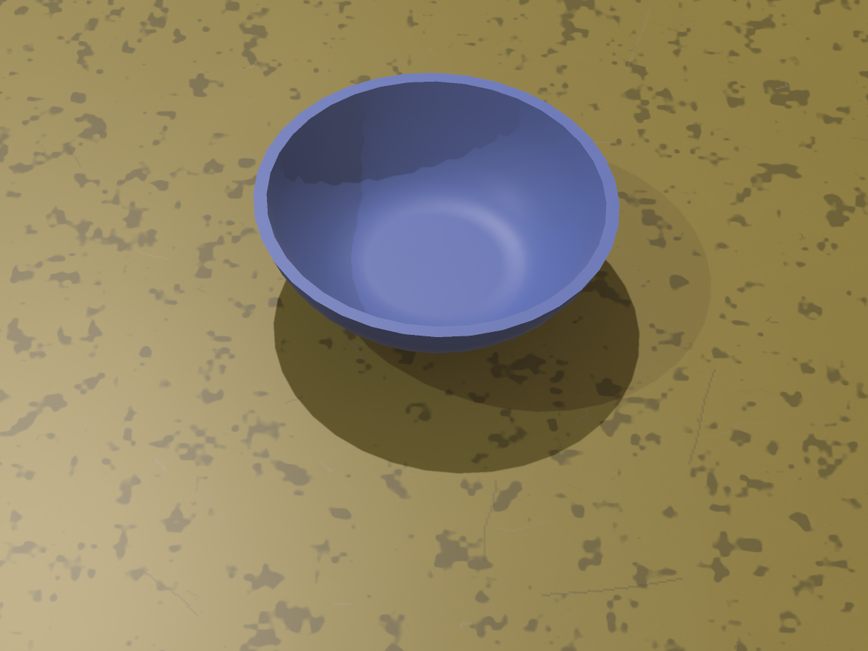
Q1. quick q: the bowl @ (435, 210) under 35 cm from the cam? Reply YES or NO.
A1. NO

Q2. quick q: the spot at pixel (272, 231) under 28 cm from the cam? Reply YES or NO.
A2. NO

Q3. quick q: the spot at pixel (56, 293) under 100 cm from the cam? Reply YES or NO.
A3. YES

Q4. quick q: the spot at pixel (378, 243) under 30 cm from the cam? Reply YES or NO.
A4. NO

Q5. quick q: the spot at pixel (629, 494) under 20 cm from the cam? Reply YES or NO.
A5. NO

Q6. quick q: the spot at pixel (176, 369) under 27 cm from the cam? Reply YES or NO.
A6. NO

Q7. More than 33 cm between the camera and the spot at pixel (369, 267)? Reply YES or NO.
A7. YES

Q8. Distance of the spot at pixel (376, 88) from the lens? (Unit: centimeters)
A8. Approximately 57.2 cm

